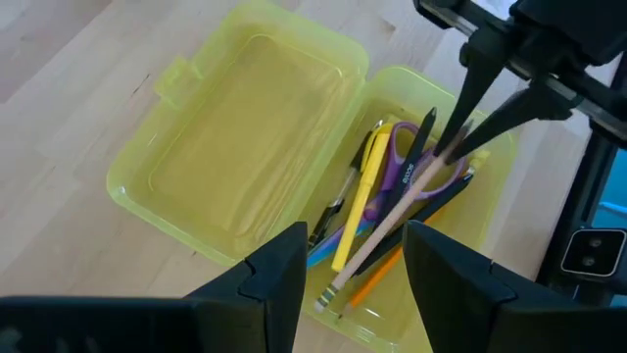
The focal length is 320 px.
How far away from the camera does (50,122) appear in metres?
0.259

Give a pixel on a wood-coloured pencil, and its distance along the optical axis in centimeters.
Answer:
(393, 221), 25.6 centimeters

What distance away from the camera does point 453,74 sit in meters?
0.330

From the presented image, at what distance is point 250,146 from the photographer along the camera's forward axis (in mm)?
279

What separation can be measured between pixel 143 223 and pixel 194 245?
1.76 inches

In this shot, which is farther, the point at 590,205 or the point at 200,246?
the point at 590,205

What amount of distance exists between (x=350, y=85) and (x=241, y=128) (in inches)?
4.42

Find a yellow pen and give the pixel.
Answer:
[362,200]

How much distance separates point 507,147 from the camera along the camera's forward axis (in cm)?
29.1

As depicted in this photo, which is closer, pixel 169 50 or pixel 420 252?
pixel 420 252

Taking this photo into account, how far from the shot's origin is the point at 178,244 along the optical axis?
0.827 ft

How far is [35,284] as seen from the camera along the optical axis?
23.1 cm

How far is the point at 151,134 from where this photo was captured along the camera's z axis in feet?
0.877

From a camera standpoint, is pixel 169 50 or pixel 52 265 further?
pixel 169 50

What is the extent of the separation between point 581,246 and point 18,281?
1.483ft

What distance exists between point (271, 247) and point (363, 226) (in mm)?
187

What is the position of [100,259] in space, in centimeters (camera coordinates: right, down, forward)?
(-16.5, 6.1, 24.1)

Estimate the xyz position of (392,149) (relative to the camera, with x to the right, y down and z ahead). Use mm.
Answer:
(68, -27, 284)

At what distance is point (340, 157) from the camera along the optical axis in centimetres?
28.6
